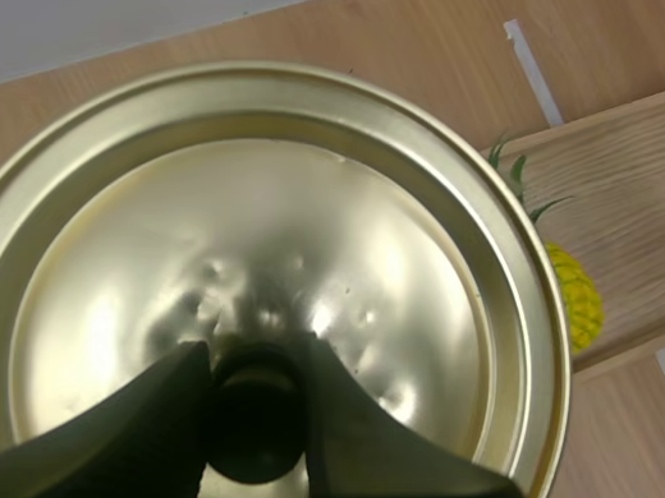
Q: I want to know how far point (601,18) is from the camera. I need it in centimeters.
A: Estimated at 38.8 centimeters.
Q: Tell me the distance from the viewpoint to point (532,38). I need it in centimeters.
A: It's 37.5 centimeters away.
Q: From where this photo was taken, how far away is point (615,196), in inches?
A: Roughly 14.0 inches from the viewpoint.
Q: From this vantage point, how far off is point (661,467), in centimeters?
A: Maybe 33.5 centimeters.
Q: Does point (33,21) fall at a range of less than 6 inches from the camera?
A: No
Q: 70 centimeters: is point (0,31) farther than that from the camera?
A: No
